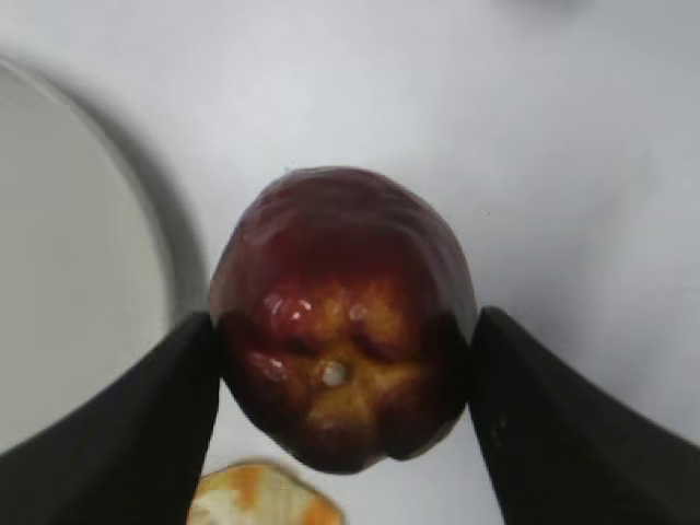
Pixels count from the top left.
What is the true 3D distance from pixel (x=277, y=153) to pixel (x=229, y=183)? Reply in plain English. In the real scene, pixel (x=277, y=153) and pixel (x=229, y=183) are separated by 2.5cm, point to point.
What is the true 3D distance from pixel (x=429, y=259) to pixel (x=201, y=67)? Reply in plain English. In the real scene, pixel (x=429, y=259) and pixel (x=201, y=67) are separated by 15.4cm, point to point.
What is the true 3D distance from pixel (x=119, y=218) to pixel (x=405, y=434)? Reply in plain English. In the real scene, pixel (x=119, y=218) and pixel (x=405, y=434) are separated by 16.9cm, point to point.
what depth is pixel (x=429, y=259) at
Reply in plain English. Along the camera's viewing axis, pixel (x=429, y=259) is 11.1cm out.
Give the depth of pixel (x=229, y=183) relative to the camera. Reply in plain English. Seen from the camera, pixel (x=229, y=183) lies at a depth of 23.0cm.
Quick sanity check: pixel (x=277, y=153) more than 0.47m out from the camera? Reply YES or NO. NO
